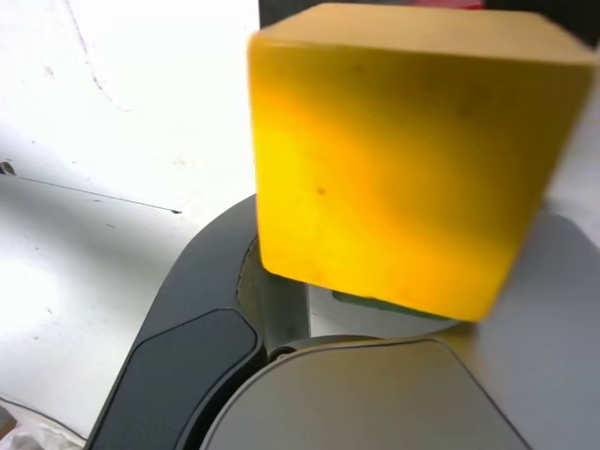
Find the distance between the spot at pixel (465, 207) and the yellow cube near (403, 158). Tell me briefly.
Around 0.4 inches.
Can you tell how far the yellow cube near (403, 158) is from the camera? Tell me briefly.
About 1.9 inches.
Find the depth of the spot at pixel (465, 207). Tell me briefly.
Around 1.9 inches.
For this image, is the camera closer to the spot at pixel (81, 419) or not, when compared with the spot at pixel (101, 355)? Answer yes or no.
no
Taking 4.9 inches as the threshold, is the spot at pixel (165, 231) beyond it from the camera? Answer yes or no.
yes
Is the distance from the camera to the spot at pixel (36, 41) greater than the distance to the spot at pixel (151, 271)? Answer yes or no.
no
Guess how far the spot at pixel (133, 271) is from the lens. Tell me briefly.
9.1 inches.
